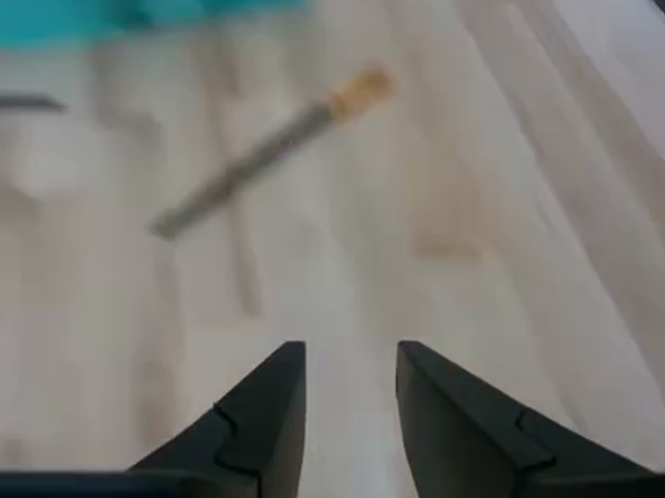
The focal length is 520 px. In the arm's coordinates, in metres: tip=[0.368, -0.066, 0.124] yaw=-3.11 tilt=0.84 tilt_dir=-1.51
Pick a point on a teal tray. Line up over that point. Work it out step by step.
Teal tray: at (31, 10)
Spot straight below the gripper: (339, 460)
Error right in the image ≈ -0.200 m
Error up in the image ≈ 0.280 m
Image right, in the arm's axes = (cos(yaw), sin(yaw)) = (cos(-3.11), sin(-3.11)) = (-1.000, -0.032)
Image up, in the arm's axes = (-sin(yaw), cos(yaw)) = (0.032, -1.000)
Move = error right · image right + error up · image up = -0.200 · (-1.000, -0.032) + 0.280 · (0.032, -1.000) = (0.209, -0.274) m
Target = tip + move = (0.368, -0.066) + (0.209, -0.274) = (0.577, -0.340) m
Distance to move = √(0.209² + (-0.274)²) = 0.345 m
Lined up already (within 0.02 m)? 0.345 ≥ 0.02, so no
